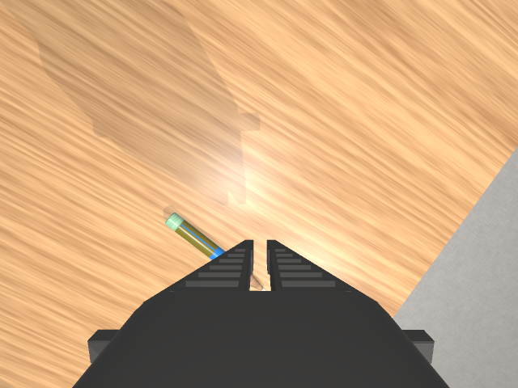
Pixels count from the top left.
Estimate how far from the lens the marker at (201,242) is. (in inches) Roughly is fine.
8
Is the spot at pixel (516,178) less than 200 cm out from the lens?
Yep.
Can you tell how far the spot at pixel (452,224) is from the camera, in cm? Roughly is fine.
22
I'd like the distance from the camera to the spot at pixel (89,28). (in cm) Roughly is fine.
18
